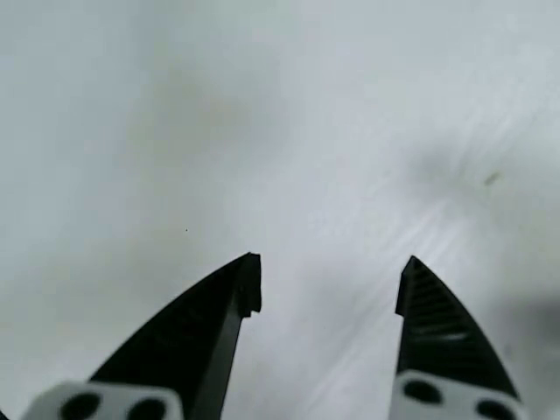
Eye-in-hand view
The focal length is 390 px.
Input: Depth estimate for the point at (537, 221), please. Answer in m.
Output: It's roughly 0.244 m from the lens.
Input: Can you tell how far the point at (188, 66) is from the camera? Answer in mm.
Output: 282 mm.
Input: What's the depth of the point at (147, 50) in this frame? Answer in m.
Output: 0.287 m, roughly.
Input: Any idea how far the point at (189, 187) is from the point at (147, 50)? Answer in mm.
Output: Just about 108 mm.
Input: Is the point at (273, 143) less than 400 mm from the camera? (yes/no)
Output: yes
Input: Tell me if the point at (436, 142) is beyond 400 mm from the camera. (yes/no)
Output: no
